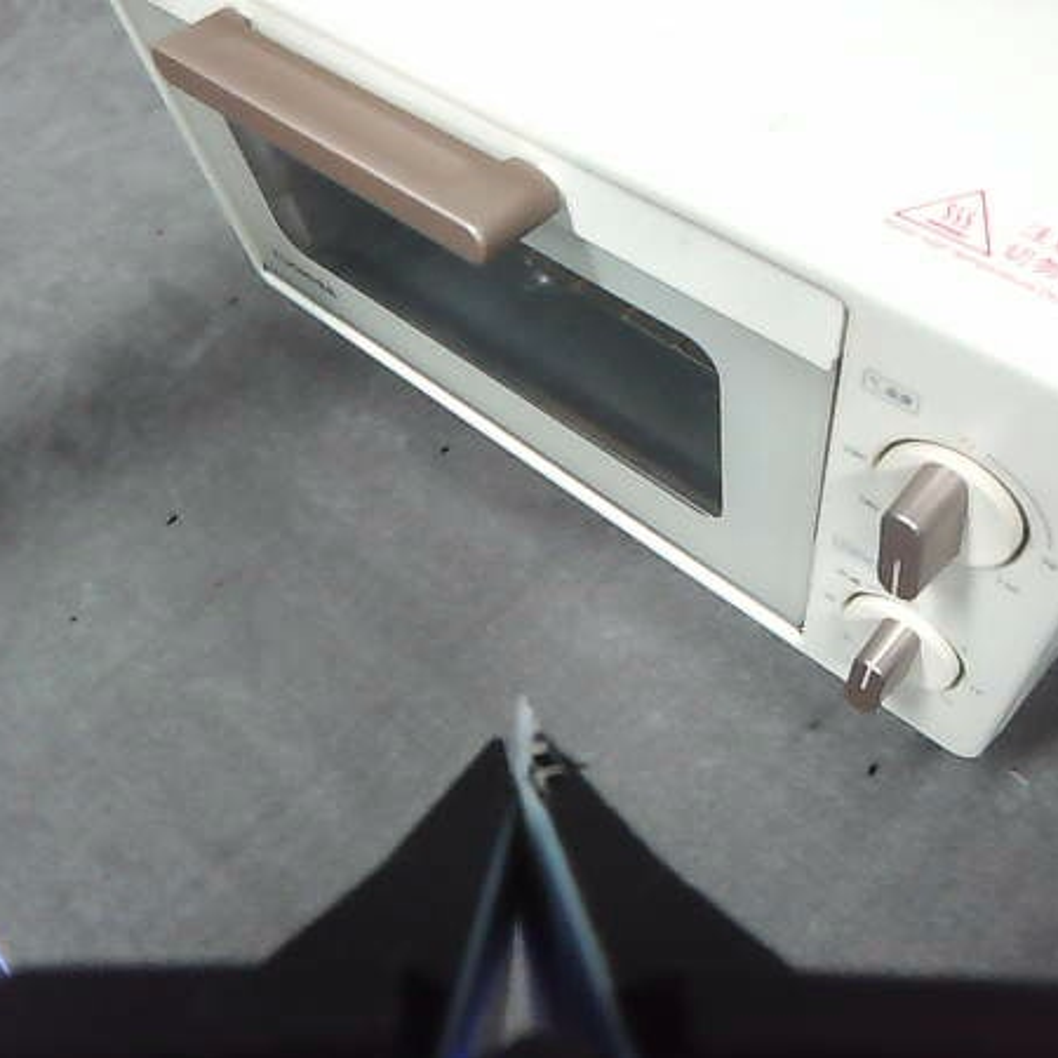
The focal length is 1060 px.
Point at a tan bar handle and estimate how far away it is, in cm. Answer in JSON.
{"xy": [471, 201], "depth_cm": 25.7}
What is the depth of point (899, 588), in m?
0.245
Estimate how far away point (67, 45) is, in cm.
64.6
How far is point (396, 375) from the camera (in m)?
0.483
